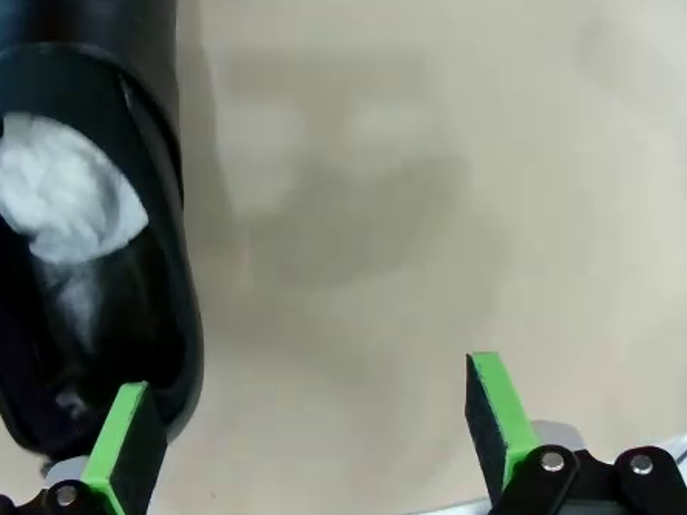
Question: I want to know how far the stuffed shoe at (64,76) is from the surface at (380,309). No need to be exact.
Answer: 16 centimetres

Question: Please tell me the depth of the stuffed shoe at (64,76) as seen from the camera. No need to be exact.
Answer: 11 centimetres

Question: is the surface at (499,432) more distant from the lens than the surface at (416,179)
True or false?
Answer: false

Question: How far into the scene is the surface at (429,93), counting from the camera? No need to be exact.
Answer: 22 centimetres

